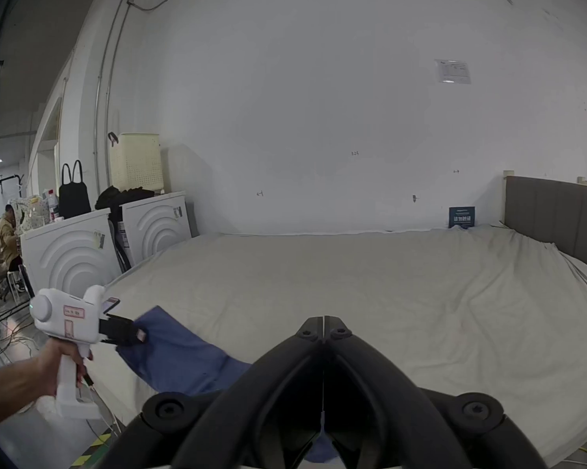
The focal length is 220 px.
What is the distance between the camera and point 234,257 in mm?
1048

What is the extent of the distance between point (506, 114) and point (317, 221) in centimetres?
145.8

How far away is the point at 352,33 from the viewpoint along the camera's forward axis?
99.5cm

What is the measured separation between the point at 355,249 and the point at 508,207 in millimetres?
963

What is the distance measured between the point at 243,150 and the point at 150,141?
31.84 inches

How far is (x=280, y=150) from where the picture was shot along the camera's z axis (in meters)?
1.369

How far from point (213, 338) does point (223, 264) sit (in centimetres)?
49.8

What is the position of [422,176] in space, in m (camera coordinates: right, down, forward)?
(0.748, -0.341, 1.124)

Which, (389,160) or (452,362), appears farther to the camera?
(389,160)

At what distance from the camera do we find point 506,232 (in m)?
0.788

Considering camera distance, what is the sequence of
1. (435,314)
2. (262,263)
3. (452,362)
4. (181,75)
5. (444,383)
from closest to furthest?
(444,383), (452,362), (435,314), (262,263), (181,75)

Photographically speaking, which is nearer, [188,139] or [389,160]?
[389,160]

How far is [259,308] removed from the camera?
61.3 cm

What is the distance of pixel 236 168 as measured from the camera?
1.509 meters

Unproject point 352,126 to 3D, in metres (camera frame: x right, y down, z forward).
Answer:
(0.335, -0.641, 1.182)

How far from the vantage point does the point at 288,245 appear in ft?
3.683

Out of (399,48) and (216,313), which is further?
(399,48)

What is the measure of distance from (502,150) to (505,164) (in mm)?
89

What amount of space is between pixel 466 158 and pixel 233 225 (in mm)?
1639

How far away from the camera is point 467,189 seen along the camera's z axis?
104.3cm

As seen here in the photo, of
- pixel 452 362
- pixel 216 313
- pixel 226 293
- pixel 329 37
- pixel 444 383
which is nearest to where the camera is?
pixel 444 383

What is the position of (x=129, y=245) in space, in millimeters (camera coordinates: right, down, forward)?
(-974, 73, 1111)

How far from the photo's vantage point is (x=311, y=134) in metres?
1.275
